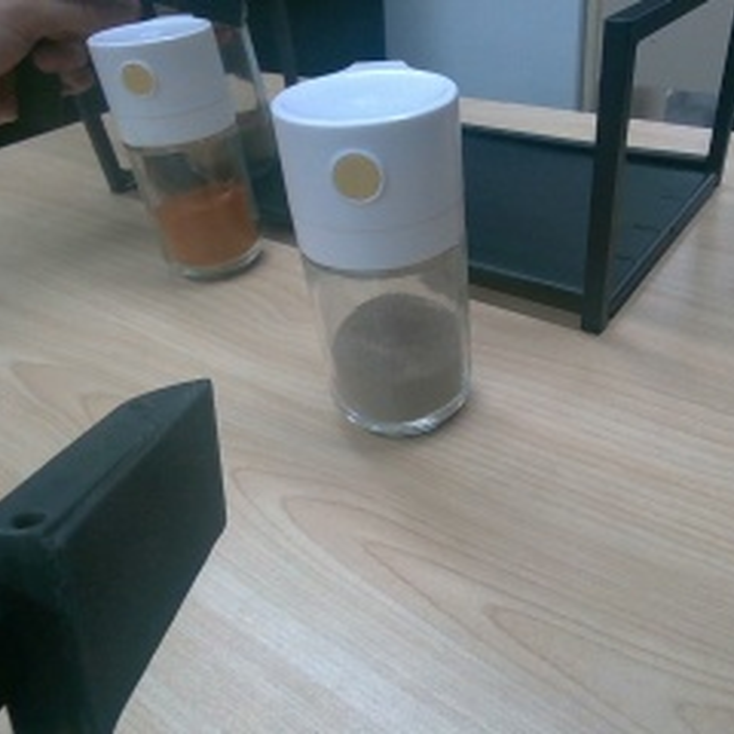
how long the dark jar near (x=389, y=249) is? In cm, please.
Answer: About 14 centimeters.
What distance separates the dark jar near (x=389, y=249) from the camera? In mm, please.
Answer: About 225 millimeters.
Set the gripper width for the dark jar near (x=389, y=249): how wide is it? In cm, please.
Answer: About 6 centimeters.
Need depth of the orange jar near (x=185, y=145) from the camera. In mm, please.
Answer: About 353 millimeters.
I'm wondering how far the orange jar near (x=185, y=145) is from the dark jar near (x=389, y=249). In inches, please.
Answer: About 8 inches.
